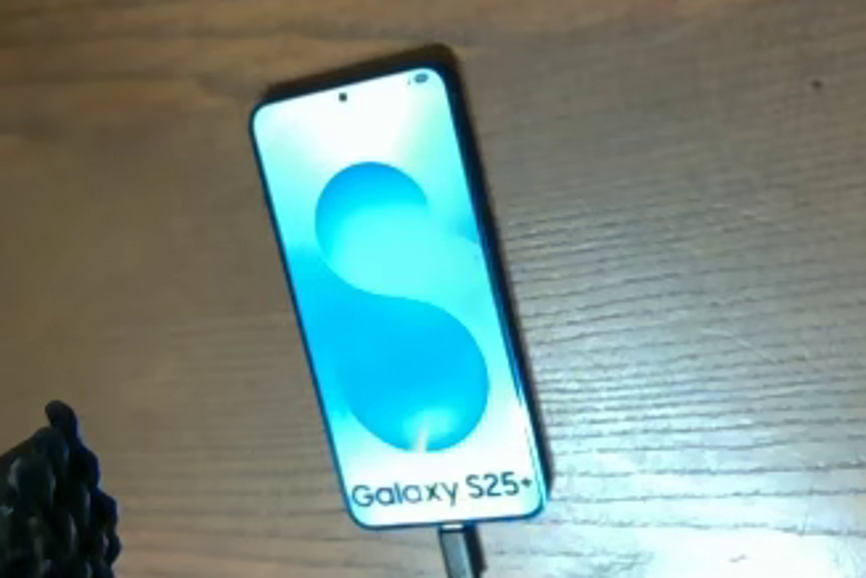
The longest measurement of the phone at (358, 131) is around 15.8 cm.
